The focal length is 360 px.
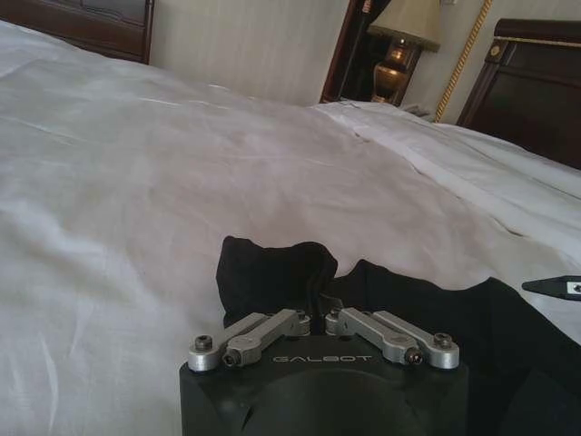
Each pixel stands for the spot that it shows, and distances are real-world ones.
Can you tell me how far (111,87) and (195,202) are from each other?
475mm

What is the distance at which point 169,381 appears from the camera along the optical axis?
20.1cm

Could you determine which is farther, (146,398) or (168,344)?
(168,344)

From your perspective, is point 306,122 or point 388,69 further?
point 388,69

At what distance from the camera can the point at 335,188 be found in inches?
21.23

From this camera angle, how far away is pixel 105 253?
0.265 metres

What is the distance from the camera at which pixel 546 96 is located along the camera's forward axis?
1.551 m

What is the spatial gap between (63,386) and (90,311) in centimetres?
5.1

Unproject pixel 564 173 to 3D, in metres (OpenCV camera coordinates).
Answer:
(0.645, -0.119, 0.843)

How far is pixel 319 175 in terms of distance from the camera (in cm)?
56.5

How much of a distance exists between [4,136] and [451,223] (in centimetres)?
60.9

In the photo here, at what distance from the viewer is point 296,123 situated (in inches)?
37.57

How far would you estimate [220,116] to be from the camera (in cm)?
75.0

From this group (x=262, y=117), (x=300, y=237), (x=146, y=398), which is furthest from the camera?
(x=262, y=117)

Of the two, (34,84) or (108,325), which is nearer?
(108,325)

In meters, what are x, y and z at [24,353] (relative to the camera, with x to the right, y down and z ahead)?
(-0.141, 0.068, 0.186)

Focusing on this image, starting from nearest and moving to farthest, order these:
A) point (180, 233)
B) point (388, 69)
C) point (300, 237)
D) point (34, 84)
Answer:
point (180, 233)
point (300, 237)
point (34, 84)
point (388, 69)

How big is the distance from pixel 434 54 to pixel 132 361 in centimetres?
246.6

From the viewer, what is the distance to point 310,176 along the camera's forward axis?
552mm

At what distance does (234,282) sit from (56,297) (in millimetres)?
110

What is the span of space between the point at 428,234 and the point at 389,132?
601mm

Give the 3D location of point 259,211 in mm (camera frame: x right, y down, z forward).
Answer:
(-37, -13, 401)

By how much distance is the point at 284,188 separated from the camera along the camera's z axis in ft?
1.574
